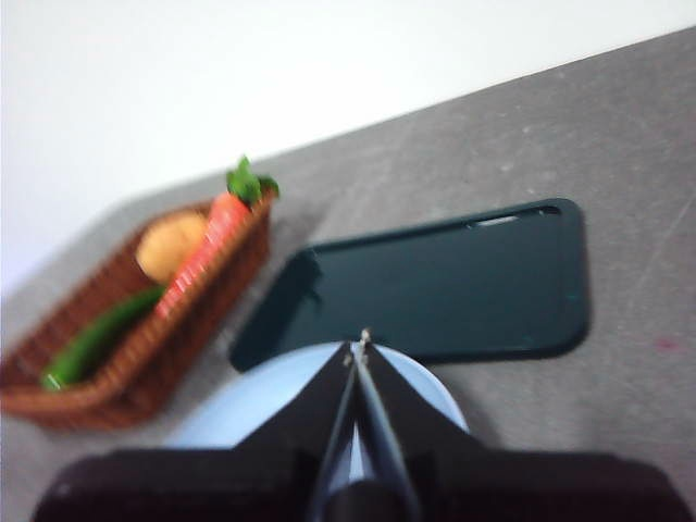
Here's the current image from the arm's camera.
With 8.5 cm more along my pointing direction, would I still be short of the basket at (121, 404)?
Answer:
yes
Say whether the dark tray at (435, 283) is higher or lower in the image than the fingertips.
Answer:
higher
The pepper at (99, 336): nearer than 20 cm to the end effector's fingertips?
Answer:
no
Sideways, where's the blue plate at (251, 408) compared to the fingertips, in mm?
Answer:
70 mm left
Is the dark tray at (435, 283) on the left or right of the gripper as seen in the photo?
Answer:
right
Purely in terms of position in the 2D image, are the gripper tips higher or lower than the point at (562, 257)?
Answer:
lower
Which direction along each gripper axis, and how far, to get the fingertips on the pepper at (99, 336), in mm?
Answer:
231 mm left / 153 mm down / 284 mm forward
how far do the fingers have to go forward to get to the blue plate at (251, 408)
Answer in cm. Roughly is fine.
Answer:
16 cm
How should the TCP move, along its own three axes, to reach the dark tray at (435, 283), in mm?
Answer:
58 mm right / 76 mm down / 228 mm forward
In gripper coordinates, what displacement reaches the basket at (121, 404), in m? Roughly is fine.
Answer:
0.16 m left / 0.14 m down / 0.17 m forward
